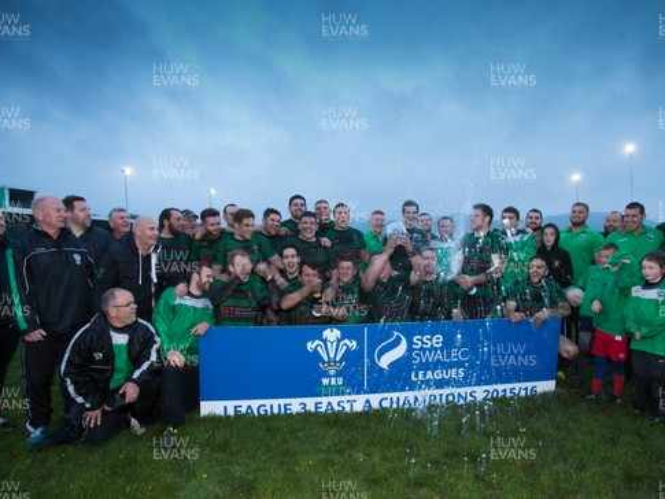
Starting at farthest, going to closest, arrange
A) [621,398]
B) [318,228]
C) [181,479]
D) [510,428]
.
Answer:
[318,228]
[621,398]
[510,428]
[181,479]

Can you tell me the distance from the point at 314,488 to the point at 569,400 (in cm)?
424

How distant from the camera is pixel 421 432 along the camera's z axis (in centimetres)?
460

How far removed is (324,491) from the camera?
365 centimetres

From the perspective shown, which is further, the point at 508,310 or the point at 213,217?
the point at 213,217

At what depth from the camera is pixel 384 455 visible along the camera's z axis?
4167mm

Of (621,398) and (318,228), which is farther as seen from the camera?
(318,228)

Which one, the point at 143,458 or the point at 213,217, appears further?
the point at 213,217

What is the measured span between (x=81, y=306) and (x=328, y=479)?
392 centimetres

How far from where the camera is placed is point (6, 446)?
476cm

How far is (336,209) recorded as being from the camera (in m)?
7.24

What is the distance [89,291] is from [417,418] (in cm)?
490

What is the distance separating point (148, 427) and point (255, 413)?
4.70 ft

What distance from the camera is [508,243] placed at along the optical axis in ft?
21.2

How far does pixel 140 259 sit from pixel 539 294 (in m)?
6.40

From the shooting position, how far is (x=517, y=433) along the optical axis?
4509 mm

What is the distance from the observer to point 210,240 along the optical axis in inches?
279

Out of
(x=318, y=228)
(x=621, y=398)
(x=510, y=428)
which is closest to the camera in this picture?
(x=510, y=428)

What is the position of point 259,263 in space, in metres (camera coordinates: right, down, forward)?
(-1.17, 0.24, 5.98)

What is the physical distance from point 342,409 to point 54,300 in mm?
4113

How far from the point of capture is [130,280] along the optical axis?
5.69 metres

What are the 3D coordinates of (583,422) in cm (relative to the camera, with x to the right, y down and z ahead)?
(344, 238, 472)

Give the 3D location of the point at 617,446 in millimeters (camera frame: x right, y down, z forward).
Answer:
(3477, 2397, 4165)
